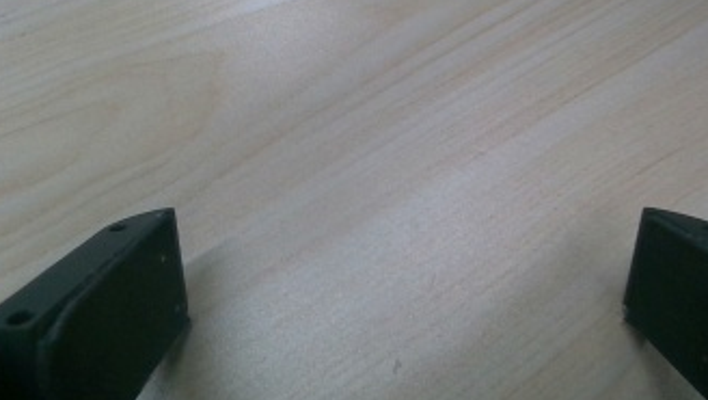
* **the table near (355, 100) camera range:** 125 millimetres
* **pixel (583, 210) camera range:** 113 millimetres
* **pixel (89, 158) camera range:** 116 millimetres
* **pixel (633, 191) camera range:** 115 millimetres
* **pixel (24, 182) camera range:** 113 millimetres
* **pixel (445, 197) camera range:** 113 millimetres
